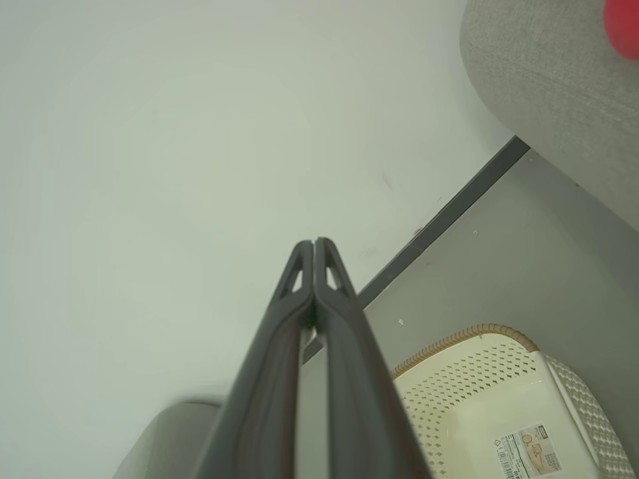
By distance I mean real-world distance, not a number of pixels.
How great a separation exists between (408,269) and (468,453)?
0.35 meters

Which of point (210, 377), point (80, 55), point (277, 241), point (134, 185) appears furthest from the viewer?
point (210, 377)

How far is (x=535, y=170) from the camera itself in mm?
563

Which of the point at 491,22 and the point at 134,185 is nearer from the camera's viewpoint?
the point at 491,22

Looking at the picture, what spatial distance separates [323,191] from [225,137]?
0.684 feet

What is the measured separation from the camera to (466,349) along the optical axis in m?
0.46

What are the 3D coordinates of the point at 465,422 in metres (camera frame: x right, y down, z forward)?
(0.223, 0.281, 0.518)

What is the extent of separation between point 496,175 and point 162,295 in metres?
0.77

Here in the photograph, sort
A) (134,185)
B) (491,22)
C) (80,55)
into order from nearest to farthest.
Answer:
1. (491,22)
2. (80,55)
3. (134,185)

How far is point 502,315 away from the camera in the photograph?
531 millimetres

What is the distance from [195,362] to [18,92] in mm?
719

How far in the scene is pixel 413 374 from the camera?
51.9 cm

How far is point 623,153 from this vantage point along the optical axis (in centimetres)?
19.9

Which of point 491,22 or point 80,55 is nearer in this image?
point 491,22

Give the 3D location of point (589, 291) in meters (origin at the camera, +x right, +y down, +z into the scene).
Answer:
(0.349, 0.068, 0.442)

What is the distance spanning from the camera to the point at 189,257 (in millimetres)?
726

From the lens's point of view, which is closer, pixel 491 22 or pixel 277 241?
pixel 491 22

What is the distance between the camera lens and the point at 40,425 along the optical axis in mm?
838

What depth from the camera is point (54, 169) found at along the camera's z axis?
1.741 feet

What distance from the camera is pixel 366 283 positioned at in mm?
859

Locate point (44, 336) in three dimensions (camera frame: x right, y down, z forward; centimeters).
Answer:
(-62.5, 22.1, 69.8)

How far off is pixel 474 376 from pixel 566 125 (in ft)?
1.29

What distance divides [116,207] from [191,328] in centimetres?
39.8
